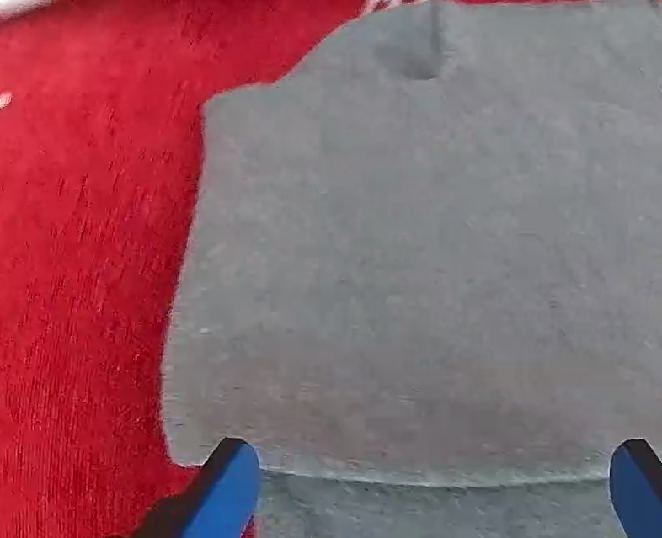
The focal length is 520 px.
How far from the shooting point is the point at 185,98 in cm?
22.0

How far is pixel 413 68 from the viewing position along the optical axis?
0.691ft

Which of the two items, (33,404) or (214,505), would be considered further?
(33,404)

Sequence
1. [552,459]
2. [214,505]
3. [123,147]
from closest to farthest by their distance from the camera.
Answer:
[214,505]
[552,459]
[123,147]

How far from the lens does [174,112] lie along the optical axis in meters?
0.22

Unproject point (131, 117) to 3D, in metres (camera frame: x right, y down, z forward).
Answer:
(-0.094, -0.070, 0.221)

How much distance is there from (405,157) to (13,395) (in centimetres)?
19.6

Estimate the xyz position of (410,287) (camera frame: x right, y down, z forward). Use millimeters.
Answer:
(28, 7, 182)

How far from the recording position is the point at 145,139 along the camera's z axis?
0.22m

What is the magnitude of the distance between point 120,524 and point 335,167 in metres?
0.16

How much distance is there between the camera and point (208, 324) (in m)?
0.18

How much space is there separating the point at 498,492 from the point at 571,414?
1.50 inches

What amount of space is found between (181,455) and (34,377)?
85 mm

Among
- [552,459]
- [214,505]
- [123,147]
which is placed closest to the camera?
[214,505]

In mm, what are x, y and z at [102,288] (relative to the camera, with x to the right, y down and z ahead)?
(-95, 7, 199)

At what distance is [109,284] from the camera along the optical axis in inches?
7.83

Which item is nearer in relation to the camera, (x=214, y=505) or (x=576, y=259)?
(x=214, y=505)

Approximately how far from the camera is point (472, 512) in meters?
0.16

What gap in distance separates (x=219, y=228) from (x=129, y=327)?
5.3 cm

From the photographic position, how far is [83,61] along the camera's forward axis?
23.6 cm

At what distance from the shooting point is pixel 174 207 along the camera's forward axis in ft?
0.67

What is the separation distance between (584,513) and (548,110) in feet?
0.53
